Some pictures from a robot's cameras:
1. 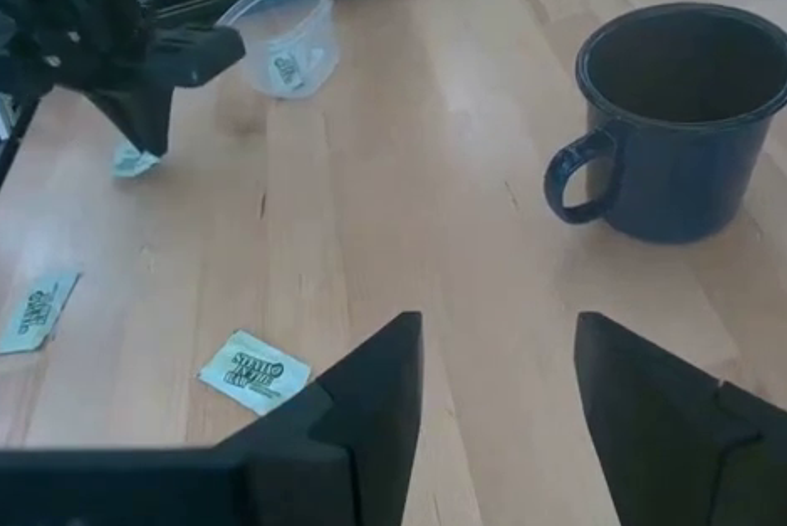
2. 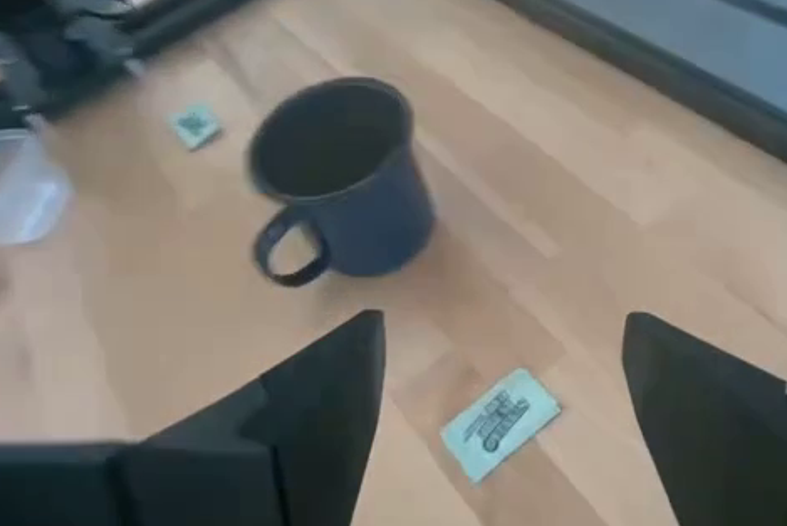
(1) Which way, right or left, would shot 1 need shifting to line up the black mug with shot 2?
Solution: left
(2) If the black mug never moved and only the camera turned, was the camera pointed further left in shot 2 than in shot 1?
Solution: no
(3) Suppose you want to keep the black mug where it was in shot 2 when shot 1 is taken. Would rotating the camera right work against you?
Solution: no
